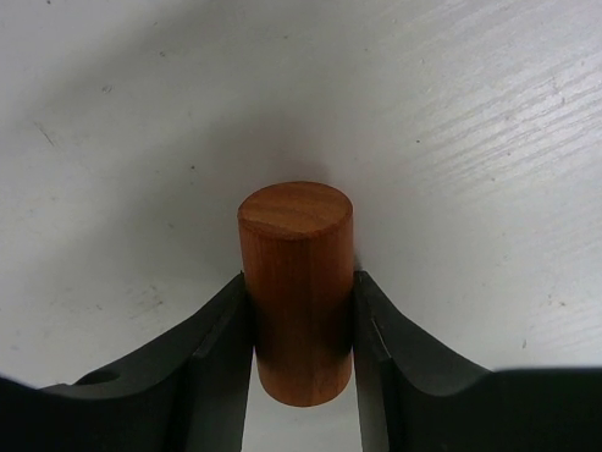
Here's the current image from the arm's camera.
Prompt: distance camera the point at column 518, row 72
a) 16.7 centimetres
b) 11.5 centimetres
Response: b

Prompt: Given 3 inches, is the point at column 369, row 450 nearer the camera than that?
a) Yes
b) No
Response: b

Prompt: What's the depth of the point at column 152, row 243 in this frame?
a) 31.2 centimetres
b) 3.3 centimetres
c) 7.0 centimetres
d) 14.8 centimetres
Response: d

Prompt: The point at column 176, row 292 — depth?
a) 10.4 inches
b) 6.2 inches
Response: b

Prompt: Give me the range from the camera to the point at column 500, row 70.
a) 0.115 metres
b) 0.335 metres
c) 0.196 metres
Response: a

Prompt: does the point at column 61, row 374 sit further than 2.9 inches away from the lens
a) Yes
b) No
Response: a

